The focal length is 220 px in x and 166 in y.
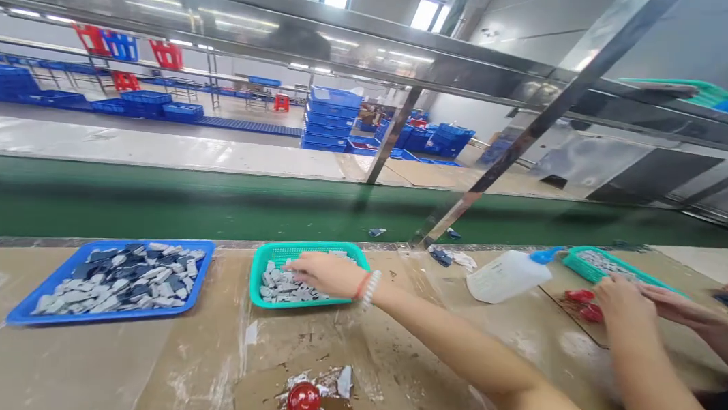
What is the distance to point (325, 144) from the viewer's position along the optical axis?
2.036 meters

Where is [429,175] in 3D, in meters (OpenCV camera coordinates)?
(0.312, -0.195, 1.143)

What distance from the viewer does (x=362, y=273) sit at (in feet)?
0.986

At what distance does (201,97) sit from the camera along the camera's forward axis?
438.4 cm

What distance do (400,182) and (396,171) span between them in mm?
155

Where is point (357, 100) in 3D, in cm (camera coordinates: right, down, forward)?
(-6.1, -111.4, 175.1)

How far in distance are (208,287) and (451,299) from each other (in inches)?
18.94

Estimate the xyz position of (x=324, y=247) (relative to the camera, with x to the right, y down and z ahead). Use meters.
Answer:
(-0.087, 0.122, 0.466)

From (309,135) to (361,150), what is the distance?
0.543 metres

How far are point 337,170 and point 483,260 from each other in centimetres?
67.4

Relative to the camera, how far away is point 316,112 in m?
1.794

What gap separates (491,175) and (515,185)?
113.3 centimetres

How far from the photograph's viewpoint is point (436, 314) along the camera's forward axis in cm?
28.0

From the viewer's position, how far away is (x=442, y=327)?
274 mm

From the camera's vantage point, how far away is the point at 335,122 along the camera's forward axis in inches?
74.03

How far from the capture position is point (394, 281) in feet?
1.602

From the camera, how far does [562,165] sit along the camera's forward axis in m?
1.672
